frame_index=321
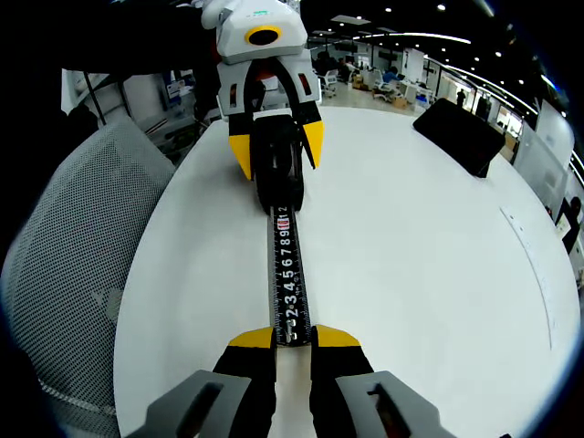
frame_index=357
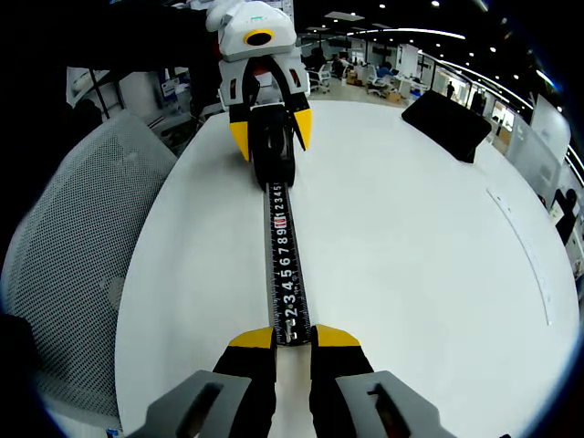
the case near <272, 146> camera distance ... 19 cm
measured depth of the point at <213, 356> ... 11 cm
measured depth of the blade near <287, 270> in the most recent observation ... 14 cm
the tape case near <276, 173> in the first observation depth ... 17 cm
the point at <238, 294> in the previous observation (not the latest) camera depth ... 15 cm
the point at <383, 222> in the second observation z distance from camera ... 18 cm
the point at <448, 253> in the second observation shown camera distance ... 15 cm
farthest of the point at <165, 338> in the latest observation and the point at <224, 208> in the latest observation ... the point at <224, 208> in the latest observation
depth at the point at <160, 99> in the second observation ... 163 cm
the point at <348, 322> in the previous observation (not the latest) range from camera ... 13 cm
